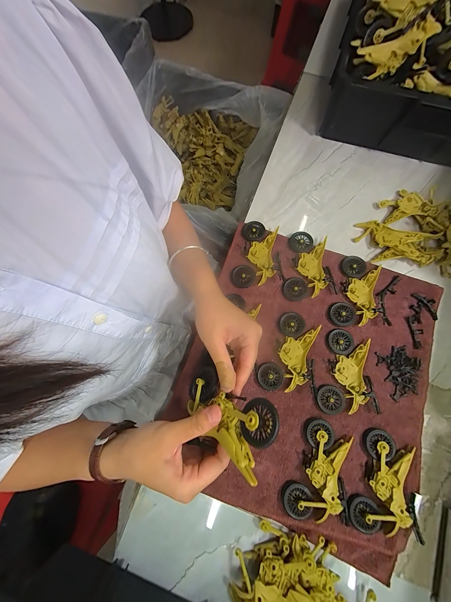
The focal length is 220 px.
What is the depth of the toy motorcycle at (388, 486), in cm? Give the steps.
Edge pixels: (386, 442), (387, 537)
Real size: about 12.1 cm
Size in the image = sqrt((387 - 386)^2 + (537 - 442)^2) = 95 px
Depth = focal length * real size / size in the image = 220 * 12.1 / 95 = 28.0 cm
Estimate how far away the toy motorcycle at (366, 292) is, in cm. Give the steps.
Edge pixels: (342, 283), (390, 325)
Real size: about 10.0 cm
Size in the image = sqrt((390 - 342)^2 + (325 - 283)^2) = 64 px
Depth = focal length * real size / size in the image = 220 * 10.0 / 64 = 34.4 cm
